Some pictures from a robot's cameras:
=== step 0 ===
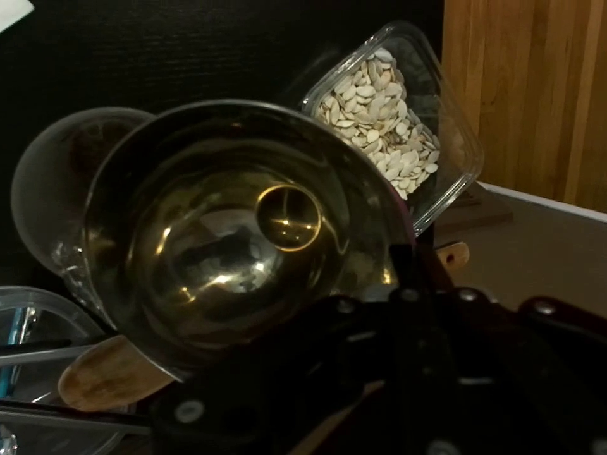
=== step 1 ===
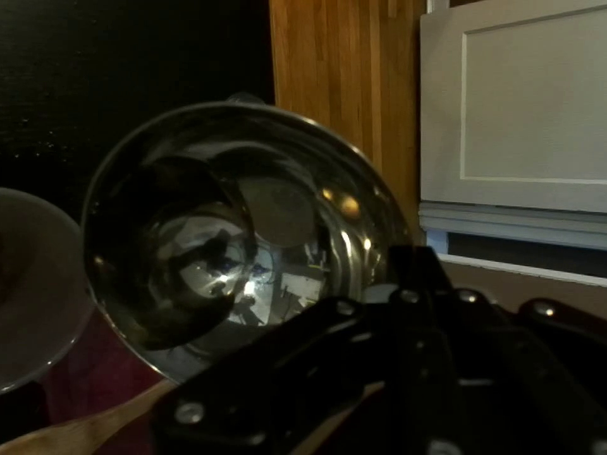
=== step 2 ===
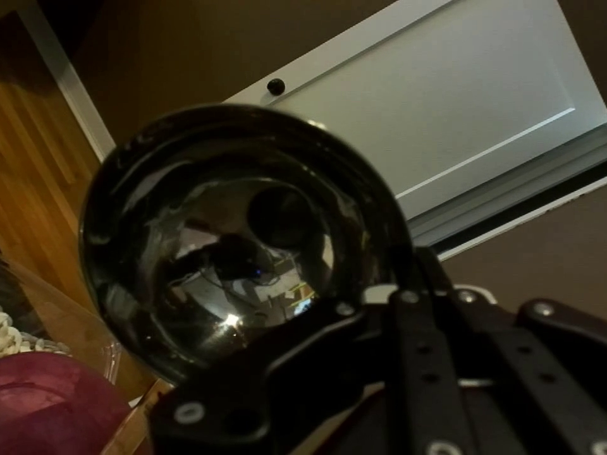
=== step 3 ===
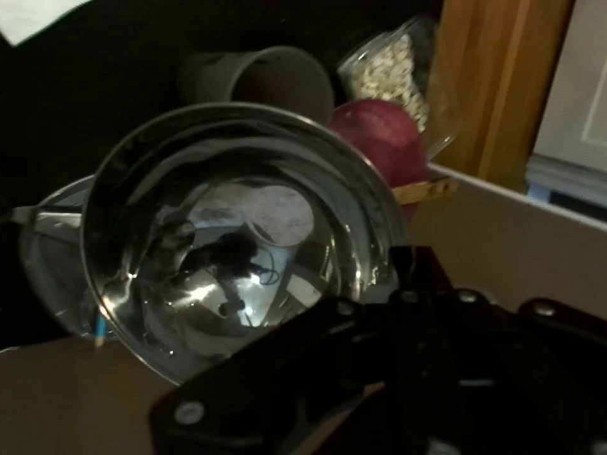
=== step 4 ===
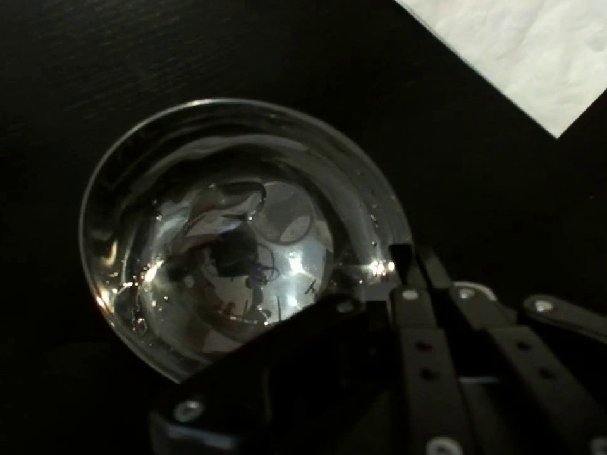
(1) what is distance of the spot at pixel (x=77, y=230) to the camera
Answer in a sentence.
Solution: It's 34.1 cm away.
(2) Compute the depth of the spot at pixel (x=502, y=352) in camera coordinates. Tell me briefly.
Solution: About 9.3 cm.
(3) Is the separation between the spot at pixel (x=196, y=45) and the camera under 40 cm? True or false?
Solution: true
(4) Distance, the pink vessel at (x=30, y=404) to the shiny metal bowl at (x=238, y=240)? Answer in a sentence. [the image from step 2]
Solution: It's about 22.9 cm.
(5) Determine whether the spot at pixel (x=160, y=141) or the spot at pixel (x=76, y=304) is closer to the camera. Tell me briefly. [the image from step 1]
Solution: The spot at pixel (x=160, y=141), by the look of it.
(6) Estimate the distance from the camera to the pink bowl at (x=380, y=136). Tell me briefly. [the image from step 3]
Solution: About 47.9 cm.
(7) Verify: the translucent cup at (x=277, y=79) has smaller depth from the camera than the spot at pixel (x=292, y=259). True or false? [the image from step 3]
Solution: false
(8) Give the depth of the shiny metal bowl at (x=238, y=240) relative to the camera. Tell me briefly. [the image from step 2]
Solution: 20.5 cm, roughly.
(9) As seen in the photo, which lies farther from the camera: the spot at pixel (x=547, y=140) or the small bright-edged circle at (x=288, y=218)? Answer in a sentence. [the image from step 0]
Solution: The spot at pixel (x=547, y=140) is further.
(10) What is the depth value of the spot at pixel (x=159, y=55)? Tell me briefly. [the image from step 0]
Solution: Close to 39.5 cm.
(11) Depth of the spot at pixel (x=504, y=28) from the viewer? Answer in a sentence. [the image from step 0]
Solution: It's roughly 139.6 cm from the lens.
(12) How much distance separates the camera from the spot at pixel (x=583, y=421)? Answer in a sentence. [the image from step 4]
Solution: The spot at pixel (x=583, y=421) sits about 7.2 cm away.
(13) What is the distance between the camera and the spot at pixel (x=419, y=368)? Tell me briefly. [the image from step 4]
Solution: Approximately 8.9 cm.
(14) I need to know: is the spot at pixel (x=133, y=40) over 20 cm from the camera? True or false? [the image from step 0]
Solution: true
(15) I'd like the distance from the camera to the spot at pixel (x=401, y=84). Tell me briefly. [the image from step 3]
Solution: Estimated at 61.0 cm.
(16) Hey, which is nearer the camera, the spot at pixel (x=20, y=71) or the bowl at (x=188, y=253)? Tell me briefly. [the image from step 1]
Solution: The bowl at (x=188, y=253), by the look of it.
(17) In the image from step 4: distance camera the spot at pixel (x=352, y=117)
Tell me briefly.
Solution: Around 28.9 cm.
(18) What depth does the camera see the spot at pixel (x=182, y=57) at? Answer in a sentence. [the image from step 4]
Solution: It's roughly 28.5 cm from the lens.
